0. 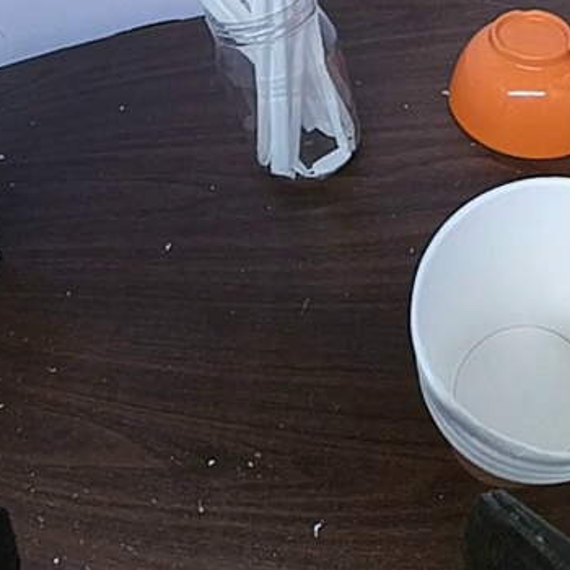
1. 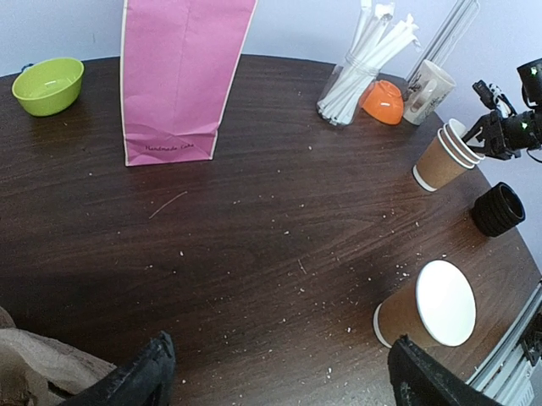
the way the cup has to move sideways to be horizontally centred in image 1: left.
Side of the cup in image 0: right.
